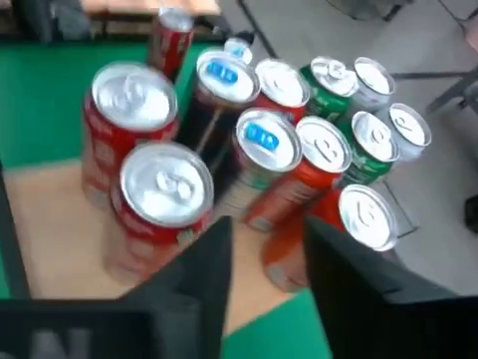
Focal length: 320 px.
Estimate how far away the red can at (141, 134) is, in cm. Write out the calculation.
True span: about 5.9 cm
Edge pixels: (84, 134), (175, 134)
Span in the image = 175 - 84 = 91 px
Depth = focal length * true span / span in the image = 320 * 5.9 / 91 = 20.7 cm
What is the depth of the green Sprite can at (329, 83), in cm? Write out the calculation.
True span: about 6.5 cm
Edge pixels: (326, 56), (335, 118)
Span in the image = sqrt((335 - 326)^2 + (118 - 56)^2) = 63 px
Depth = focal length * true span / span in the image = 320 * 6.5 / 63 = 33.0 cm
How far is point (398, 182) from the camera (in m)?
2.083
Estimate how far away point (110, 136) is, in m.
0.204
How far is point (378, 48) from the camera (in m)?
2.943
